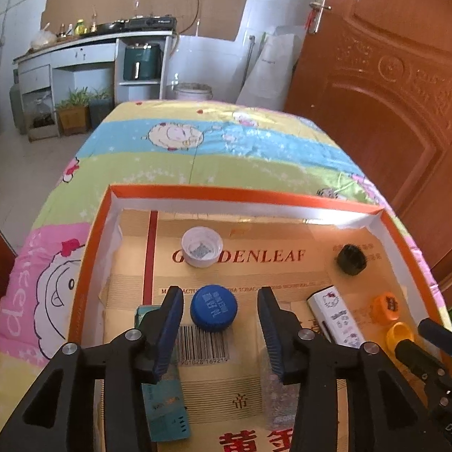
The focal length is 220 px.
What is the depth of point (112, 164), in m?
0.238
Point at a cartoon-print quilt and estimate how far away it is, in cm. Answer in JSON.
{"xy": [189, 143], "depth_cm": 29.4}
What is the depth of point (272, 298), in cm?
10.6
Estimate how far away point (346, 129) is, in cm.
59.4
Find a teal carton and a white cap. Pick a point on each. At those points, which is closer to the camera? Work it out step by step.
Teal carton: at (163, 401), depth ~ 8.6 cm
White cap: at (201, 247), depth ~ 16.2 cm
Depths: 8.6 < 16.2
Answer: teal carton
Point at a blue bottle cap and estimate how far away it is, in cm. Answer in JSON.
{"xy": [213, 308], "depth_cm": 13.0}
